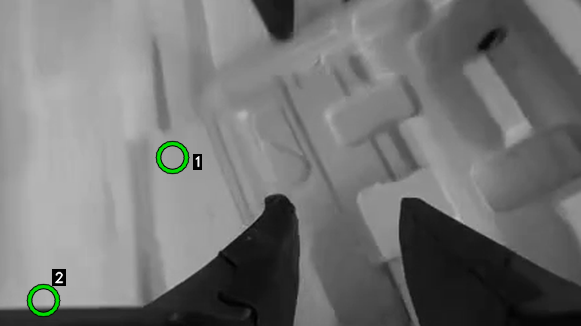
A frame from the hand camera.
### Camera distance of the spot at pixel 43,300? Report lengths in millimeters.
179 millimeters

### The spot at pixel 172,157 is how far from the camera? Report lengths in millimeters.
182 millimeters

